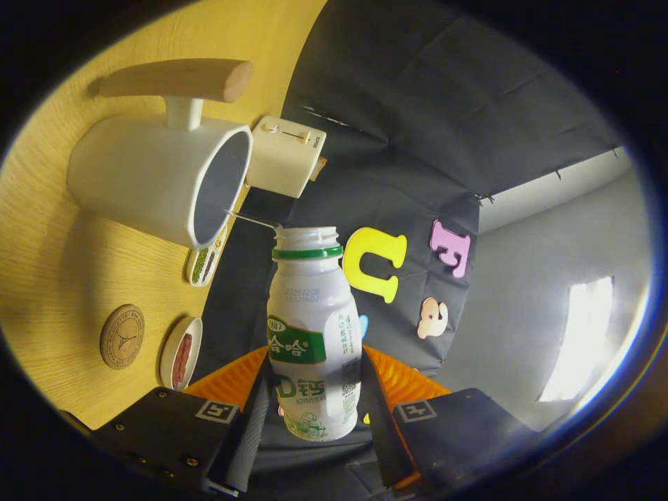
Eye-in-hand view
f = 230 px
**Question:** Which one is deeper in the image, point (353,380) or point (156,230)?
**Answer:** point (353,380)

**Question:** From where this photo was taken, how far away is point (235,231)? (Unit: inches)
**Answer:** 30.0

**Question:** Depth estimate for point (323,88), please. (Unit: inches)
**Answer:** 30.6

